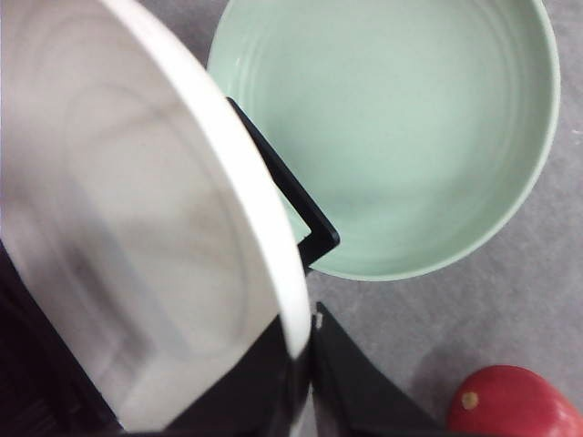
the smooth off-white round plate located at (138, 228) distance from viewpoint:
6.1in.
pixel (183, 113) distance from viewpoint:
4.8in.
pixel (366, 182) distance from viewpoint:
10.4in.
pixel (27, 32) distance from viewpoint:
5.4in.
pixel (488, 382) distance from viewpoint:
10.5in.
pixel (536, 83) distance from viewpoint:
8.1in.
